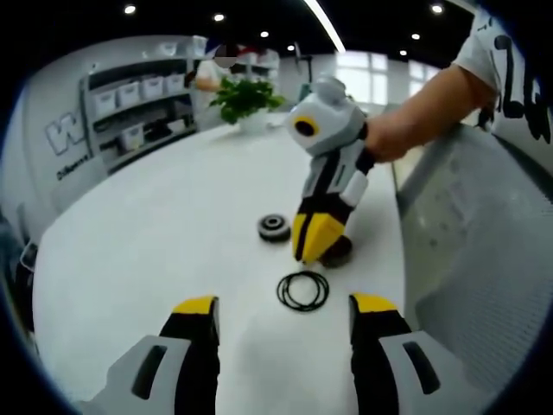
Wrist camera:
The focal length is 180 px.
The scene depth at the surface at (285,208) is 30 centimetres.
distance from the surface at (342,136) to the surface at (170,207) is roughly 33 centimetres
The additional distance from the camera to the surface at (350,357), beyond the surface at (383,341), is 6 centimetres.
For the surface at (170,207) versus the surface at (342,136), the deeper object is the surface at (170,207).
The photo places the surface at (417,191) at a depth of 27 centimetres.
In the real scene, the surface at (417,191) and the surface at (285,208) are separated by 25 centimetres, point to point.
